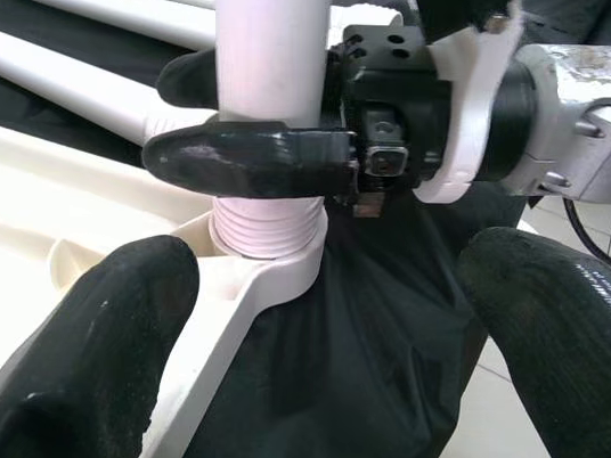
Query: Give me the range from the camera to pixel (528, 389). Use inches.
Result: About 3.1in.
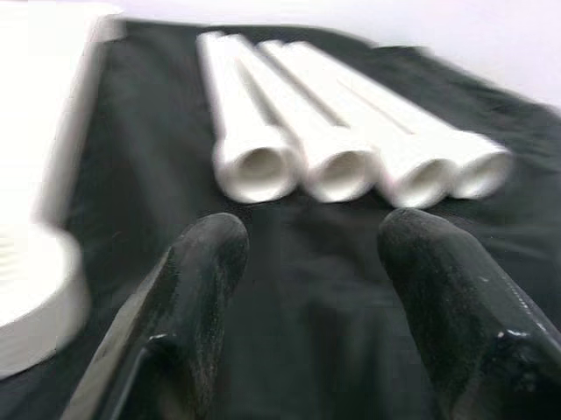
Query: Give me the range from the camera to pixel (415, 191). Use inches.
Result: About 11.0in.
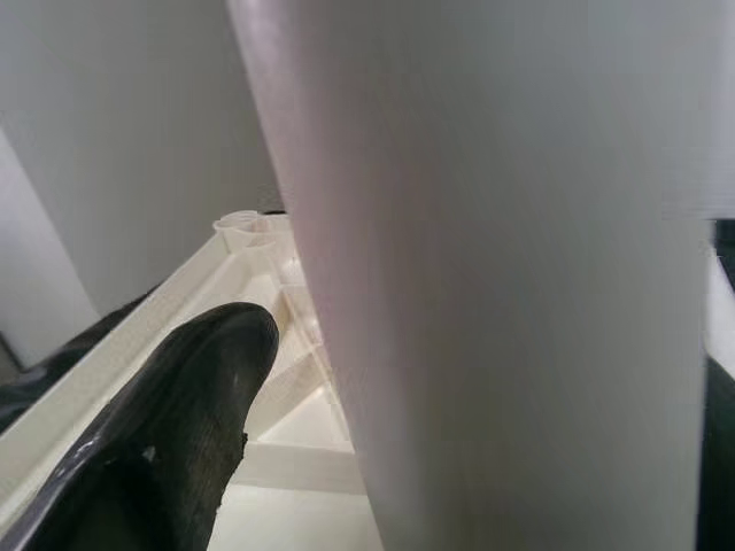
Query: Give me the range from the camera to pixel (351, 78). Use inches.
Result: About 1.7in.
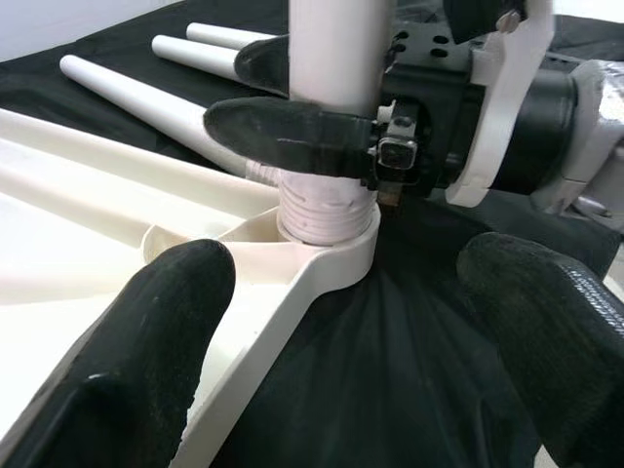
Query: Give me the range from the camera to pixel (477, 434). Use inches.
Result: About 6.7in.
